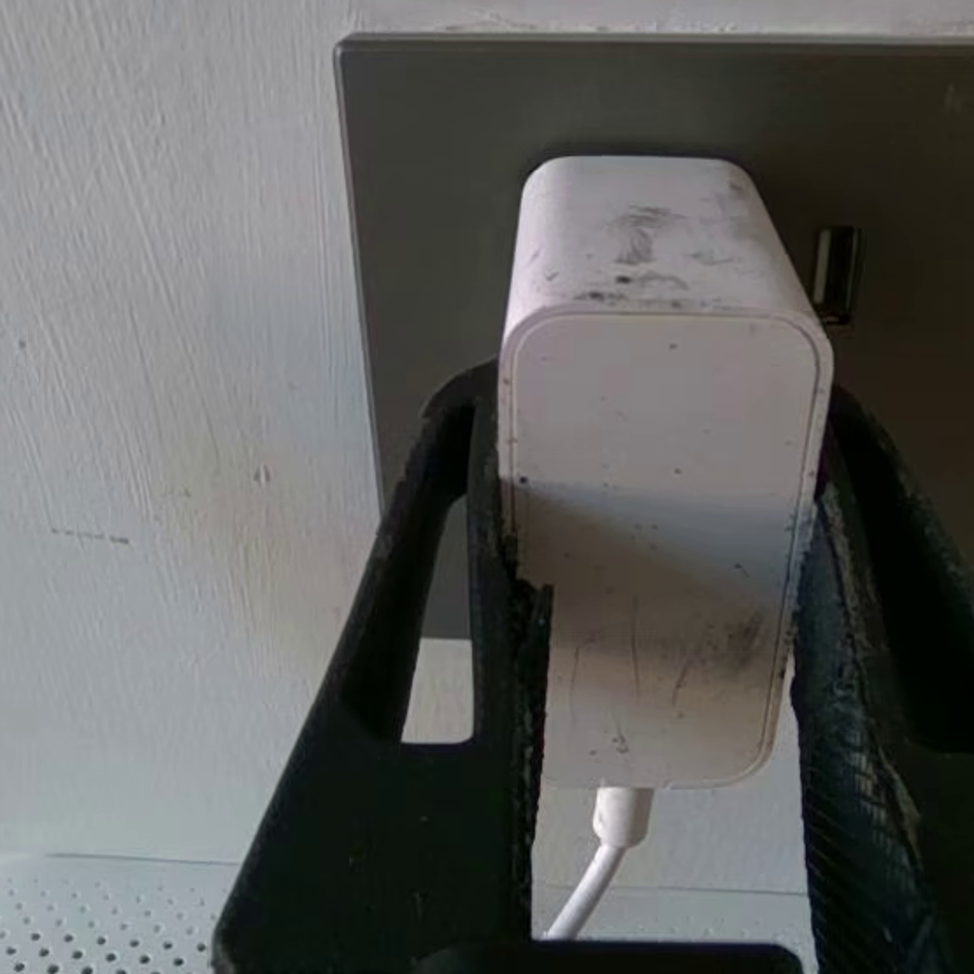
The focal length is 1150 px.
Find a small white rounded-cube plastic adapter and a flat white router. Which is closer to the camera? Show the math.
Small white rounded-cube plastic adapter: pixel (660, 455), depth ≈ 10.4 cm
Flat white router: pixel (35, 946), depth ≈ 20.2 cm
Depths: 10.4 < 20.2
Closer to the camera: small white rounded-cube plastic adapter
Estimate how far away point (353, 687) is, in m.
0.085
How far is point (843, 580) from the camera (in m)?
0.094
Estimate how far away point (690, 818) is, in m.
0.204
